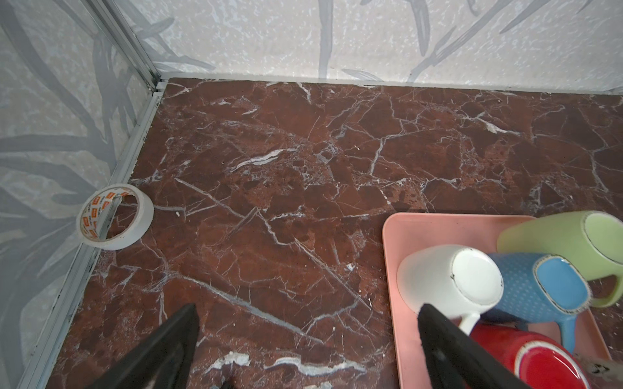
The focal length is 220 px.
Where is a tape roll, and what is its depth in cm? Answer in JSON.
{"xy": [94, 212], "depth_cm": 33.3}
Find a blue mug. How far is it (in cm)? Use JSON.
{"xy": [546, 293], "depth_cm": 21.4}
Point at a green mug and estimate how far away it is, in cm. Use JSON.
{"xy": [548, 237], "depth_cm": 27.2}
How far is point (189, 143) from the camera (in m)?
0.403
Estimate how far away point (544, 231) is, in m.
0.278
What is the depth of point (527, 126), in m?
0.440
